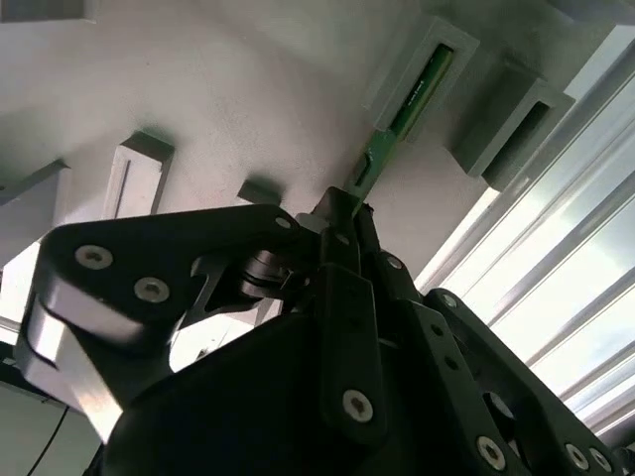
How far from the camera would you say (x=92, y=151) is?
0.518ft

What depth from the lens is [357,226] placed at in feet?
0.451

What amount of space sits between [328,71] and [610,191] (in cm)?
13.2

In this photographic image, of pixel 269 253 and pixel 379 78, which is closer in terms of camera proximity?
pixel 269 253

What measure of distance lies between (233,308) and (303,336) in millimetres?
33

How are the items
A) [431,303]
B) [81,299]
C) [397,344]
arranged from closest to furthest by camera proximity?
1. [81,299]
2. [397,344]
3. [431,303]

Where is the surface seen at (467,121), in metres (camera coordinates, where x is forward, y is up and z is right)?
(0.146, 0.043, 0.057)

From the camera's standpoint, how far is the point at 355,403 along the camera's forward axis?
0.063 m

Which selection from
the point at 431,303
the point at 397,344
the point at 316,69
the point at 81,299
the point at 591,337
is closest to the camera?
the point at 81,299

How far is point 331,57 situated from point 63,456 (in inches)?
64.07

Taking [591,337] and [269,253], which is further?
[591,337]

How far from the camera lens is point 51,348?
2.73 inches

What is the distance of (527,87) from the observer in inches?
4.78

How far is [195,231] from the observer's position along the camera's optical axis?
93mm

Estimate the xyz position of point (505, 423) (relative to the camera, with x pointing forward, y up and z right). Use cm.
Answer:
(9.0, -4.4, 4.4)

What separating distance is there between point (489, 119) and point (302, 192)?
7.5cm

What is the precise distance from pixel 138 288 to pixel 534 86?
0.123 metres

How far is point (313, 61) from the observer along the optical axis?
0.451 feet

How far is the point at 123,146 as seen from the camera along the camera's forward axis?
0.145 m

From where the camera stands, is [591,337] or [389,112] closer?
[389,112]

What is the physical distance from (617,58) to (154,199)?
0.602ft

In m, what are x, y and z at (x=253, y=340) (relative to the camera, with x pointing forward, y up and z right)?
(0.076, -0.020, -0.012)

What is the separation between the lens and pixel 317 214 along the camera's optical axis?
150 mm
